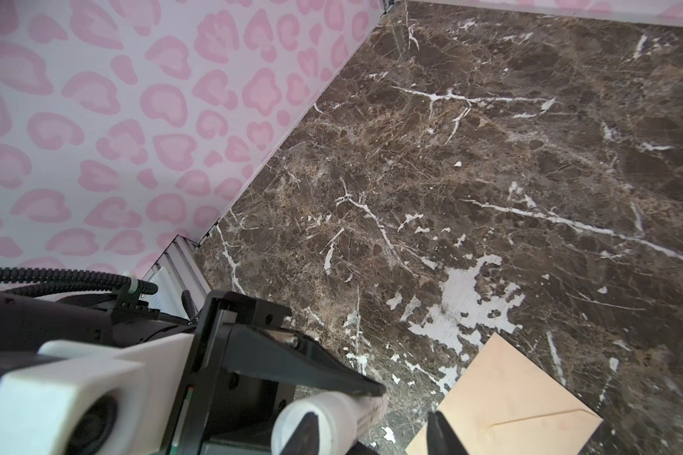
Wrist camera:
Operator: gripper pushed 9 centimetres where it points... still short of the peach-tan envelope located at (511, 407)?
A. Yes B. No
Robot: A
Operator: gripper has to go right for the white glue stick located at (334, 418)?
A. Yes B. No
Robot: B
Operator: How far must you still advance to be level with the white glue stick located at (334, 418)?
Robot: 0.7 centimetres
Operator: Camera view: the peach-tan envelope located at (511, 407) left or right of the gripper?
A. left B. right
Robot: B
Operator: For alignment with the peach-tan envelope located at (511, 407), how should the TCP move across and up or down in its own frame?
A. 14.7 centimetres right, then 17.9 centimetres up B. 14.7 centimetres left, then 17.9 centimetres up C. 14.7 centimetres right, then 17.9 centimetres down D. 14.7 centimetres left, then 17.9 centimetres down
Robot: C
